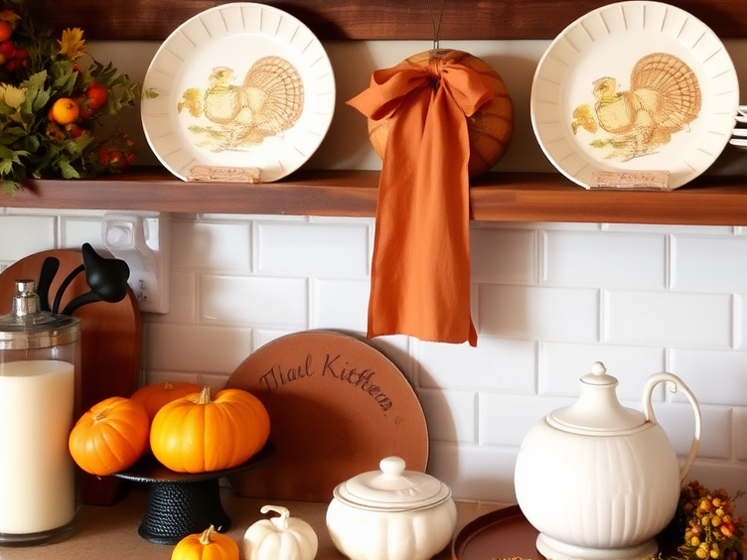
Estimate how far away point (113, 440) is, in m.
1.682
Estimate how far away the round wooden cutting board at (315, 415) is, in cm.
184.7
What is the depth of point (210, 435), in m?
1.673
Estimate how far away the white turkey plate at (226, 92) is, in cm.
183.2
